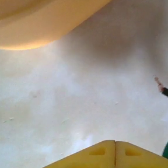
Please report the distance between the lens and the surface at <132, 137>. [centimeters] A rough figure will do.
11 centimeters
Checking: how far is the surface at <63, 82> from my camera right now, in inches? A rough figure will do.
5 inches
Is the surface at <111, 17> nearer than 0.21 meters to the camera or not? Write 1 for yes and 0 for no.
1
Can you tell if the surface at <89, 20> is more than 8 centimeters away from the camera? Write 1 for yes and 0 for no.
1
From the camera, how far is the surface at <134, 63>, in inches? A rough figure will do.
5 inches
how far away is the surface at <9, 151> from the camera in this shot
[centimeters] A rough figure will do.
12 centimeters
